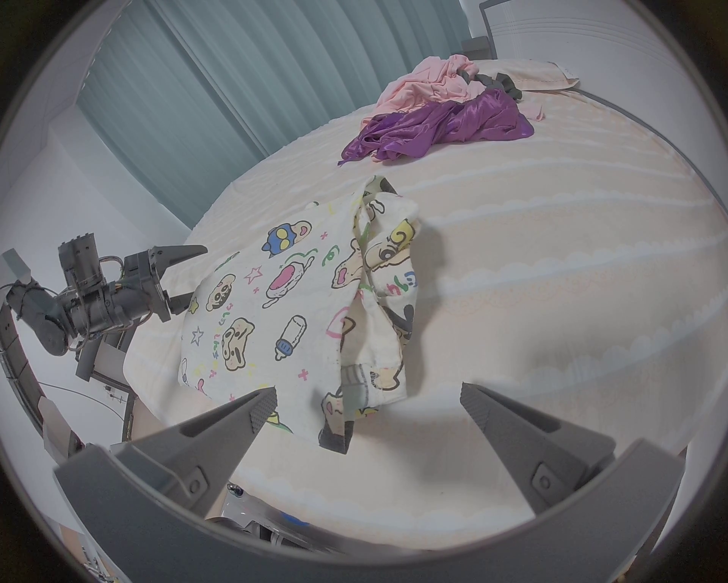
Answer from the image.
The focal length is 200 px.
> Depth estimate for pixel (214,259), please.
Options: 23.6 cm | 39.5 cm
39.5 cm
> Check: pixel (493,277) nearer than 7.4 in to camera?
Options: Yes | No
Yes
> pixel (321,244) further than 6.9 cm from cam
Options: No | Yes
Yes
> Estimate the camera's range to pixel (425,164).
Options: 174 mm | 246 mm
246 mm
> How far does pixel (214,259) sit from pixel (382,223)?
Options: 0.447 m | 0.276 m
0.447 m
